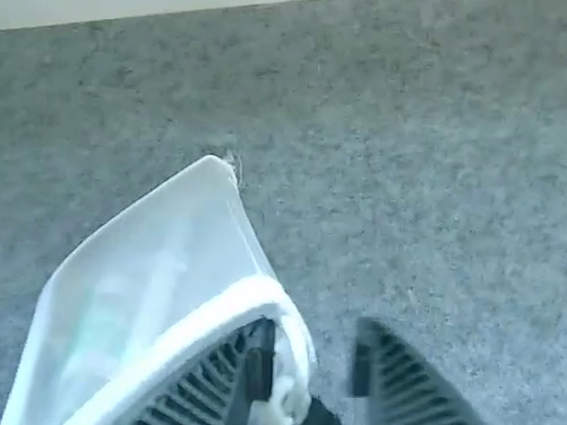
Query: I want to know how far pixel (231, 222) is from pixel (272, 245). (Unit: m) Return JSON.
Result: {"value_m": 0.029}
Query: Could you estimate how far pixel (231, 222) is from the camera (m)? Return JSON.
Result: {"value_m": 0.302}
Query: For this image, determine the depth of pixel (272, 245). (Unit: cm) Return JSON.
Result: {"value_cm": 29.2}
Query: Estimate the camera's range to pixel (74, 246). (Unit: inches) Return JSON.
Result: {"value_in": 12.7}
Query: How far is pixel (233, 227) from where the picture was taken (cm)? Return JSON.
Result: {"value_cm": 30.0}
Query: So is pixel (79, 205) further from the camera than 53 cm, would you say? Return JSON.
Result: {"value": false}
